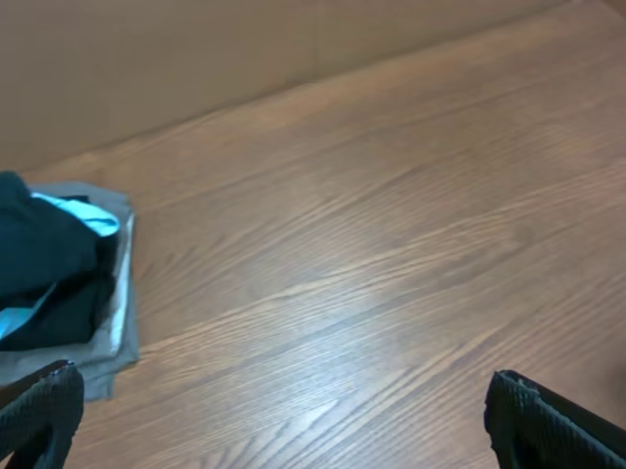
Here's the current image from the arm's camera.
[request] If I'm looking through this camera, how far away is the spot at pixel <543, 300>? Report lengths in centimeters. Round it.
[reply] About 62 cm
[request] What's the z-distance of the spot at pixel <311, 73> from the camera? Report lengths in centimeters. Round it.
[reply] About 81 cm
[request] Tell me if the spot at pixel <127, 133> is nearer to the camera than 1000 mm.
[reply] Yes
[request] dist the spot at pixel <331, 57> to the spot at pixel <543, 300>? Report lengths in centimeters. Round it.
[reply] About 55 cm
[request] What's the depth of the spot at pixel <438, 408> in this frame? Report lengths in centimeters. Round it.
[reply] About 54 cm
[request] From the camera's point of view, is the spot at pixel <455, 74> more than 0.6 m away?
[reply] Yes
